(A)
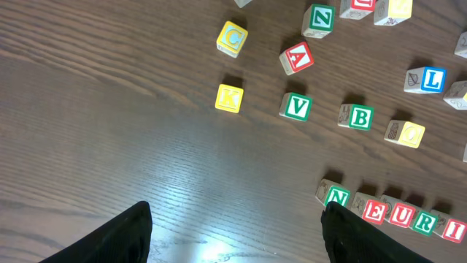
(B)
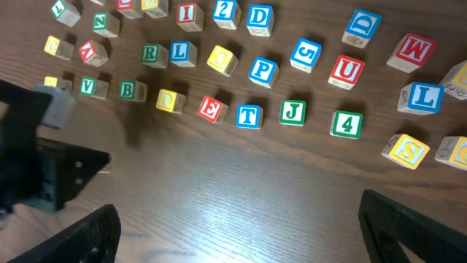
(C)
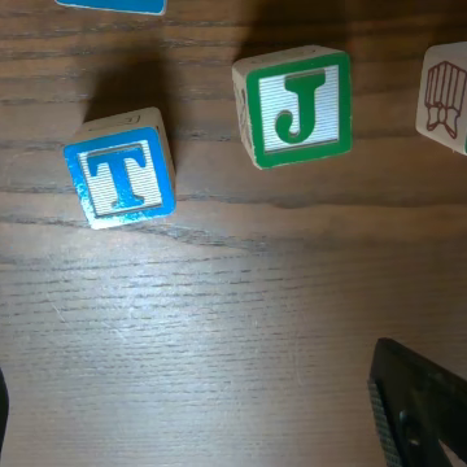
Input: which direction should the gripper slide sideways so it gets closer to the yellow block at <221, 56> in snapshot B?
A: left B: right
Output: A: left
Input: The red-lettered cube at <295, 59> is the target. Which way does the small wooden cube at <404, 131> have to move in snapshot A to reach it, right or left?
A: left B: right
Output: A: left
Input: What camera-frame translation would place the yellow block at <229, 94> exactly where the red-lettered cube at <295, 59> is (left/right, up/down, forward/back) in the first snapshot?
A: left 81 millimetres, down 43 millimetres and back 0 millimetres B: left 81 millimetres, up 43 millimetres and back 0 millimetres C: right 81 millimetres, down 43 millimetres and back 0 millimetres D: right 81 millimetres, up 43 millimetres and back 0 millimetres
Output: D: right 81 millimetres, up 43 millimetres and back 0 millimetres
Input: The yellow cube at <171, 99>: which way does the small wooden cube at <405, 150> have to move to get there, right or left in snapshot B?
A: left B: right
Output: A: left
